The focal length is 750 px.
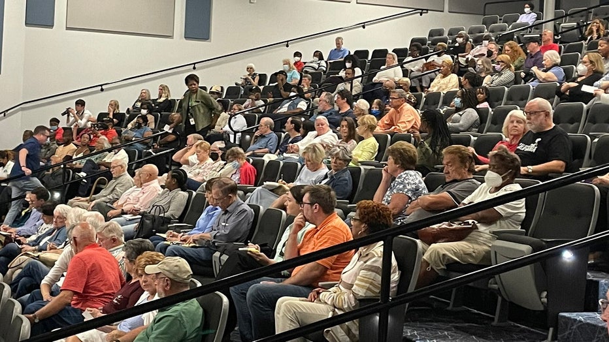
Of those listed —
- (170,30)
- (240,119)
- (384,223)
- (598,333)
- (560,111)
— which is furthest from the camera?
(170,30)

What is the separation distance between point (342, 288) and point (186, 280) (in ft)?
2.43

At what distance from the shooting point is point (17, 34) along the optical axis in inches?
464

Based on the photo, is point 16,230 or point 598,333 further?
point 16,230

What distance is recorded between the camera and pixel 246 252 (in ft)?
13.7

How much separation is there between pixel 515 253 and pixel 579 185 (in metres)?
0.67

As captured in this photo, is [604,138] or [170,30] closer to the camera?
[604,138]

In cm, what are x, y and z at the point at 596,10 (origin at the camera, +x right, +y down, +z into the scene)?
(445, -246, 1138)

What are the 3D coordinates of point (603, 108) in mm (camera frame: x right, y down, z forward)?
(2298, -485, 5730)

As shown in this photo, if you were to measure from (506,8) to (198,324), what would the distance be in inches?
548

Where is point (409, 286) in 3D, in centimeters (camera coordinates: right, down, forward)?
(44, 48, 310)

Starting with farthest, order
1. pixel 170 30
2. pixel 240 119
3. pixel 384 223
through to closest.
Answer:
pixel 170 30 > pixel 240 119 > pixel 384 223

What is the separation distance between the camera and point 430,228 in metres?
3.66

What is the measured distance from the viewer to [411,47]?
1116cm

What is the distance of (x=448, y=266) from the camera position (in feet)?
11.5

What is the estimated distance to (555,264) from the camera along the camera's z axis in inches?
119

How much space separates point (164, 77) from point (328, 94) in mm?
5710

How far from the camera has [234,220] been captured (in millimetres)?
5027

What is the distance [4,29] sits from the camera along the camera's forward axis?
1156cm

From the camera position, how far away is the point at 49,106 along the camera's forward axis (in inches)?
487

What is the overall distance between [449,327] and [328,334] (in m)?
0.64

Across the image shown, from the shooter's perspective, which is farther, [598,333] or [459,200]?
[459,200]

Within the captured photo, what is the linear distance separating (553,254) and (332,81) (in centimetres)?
792
